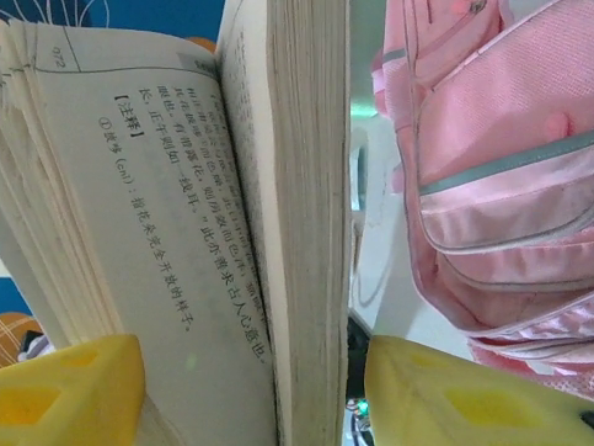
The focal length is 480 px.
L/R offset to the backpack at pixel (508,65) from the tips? 17.6 centimetres to the right
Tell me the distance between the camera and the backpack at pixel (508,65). 32.7 centimetres
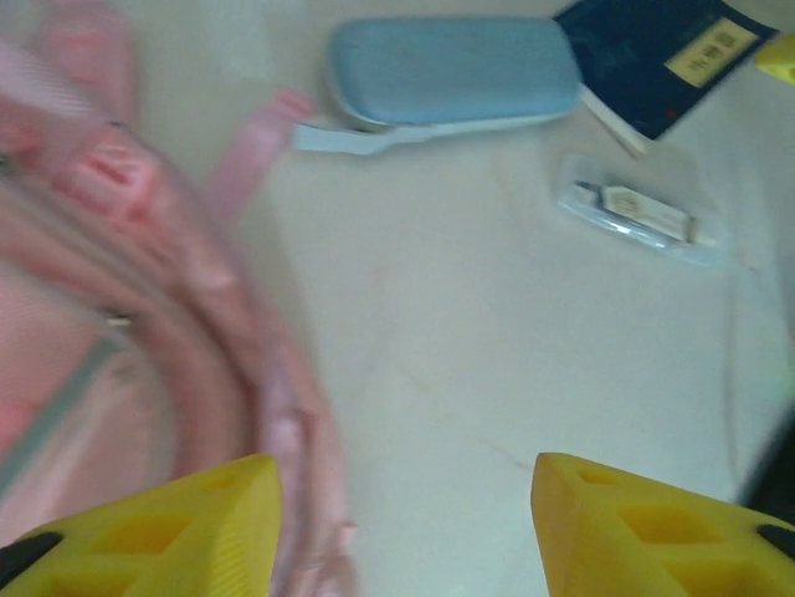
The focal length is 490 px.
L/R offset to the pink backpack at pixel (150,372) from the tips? 10.9 centimetres to the left
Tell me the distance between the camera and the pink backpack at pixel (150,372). 20.8 centimetres
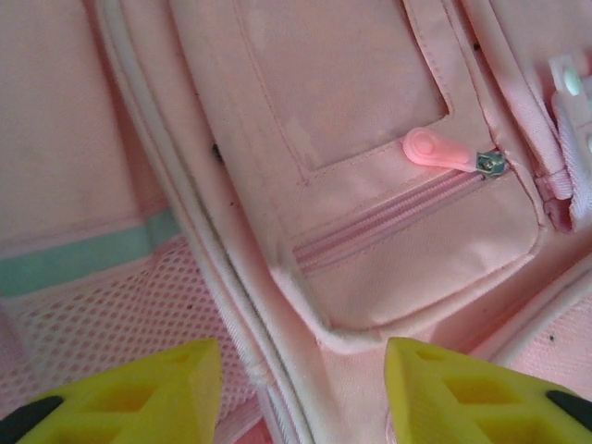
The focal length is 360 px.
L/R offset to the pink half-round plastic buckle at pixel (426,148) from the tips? 4.9 centimetres to the right
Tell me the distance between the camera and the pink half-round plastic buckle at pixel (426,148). 14.3 centimetres
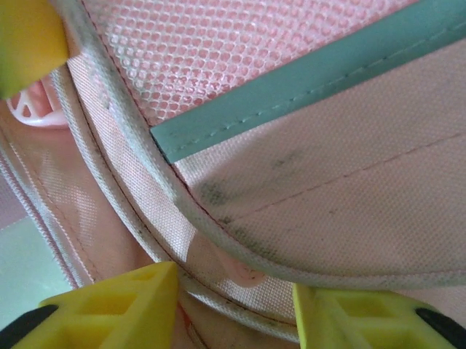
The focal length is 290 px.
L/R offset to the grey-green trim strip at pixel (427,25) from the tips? 4.1 centimetres to the right
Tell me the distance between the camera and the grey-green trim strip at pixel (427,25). 6.1 centimetres
